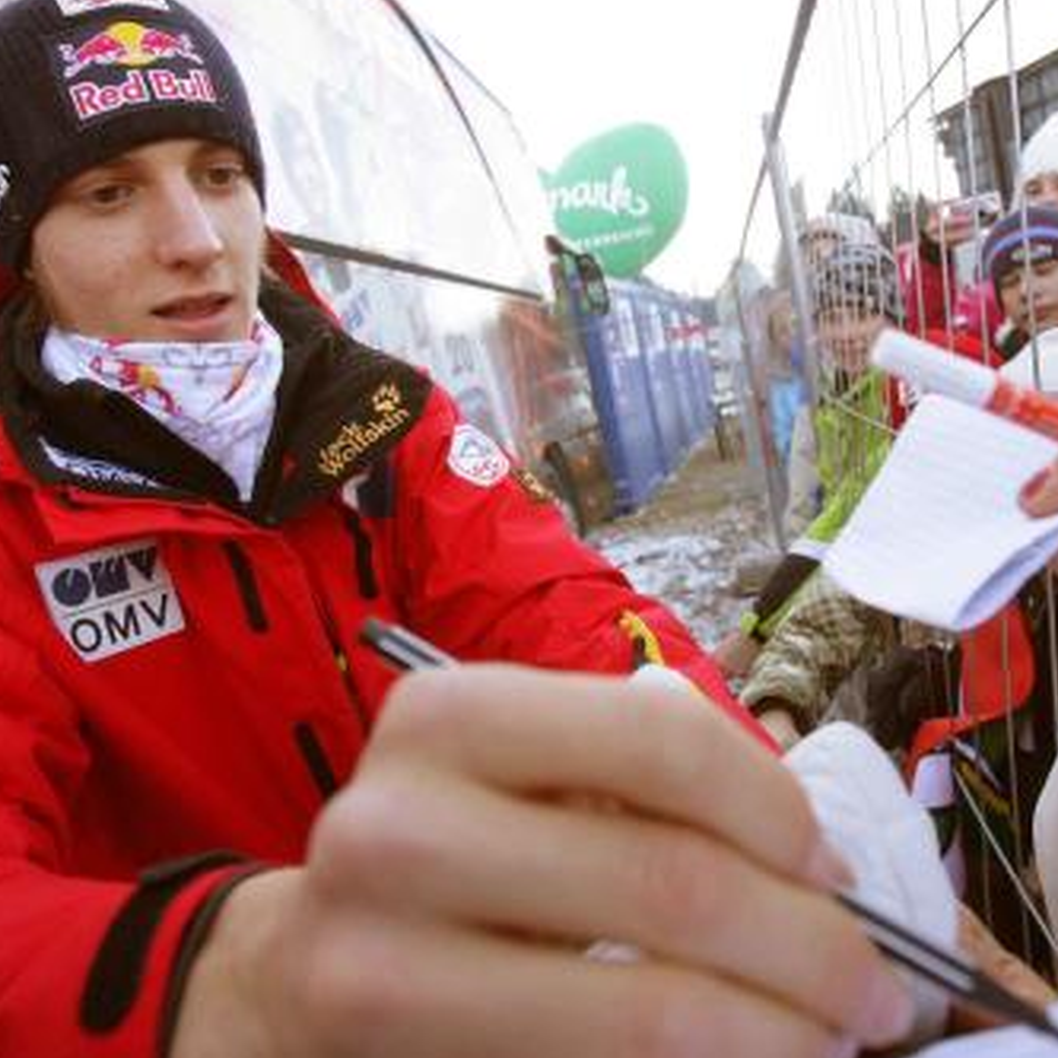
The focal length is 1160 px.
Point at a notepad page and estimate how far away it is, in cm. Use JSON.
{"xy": [951, 519], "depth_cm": 46.0}
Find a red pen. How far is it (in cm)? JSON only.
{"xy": [1021, 405], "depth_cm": 40.8}
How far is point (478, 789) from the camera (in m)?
0.350
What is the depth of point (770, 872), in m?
0.357
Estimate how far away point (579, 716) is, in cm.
34.5
